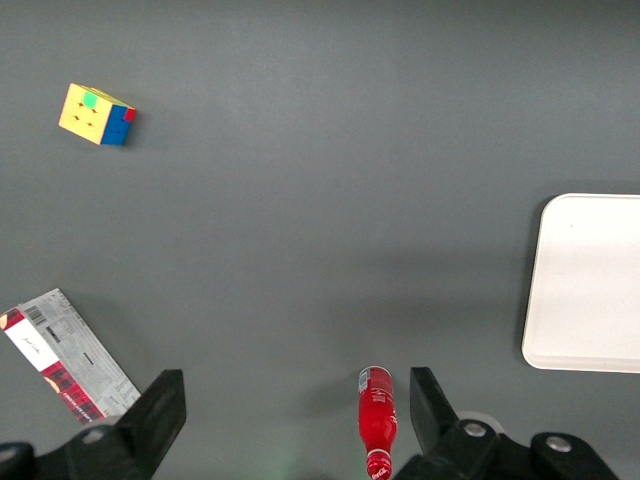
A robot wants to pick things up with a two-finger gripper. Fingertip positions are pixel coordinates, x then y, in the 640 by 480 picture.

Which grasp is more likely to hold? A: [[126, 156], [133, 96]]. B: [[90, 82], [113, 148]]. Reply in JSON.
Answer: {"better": "B", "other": "slips"}

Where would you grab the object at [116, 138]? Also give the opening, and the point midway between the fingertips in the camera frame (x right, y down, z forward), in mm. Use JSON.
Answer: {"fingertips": [[94, 82], [107, 149]], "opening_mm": 86, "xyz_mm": [-298, -173, 517]}

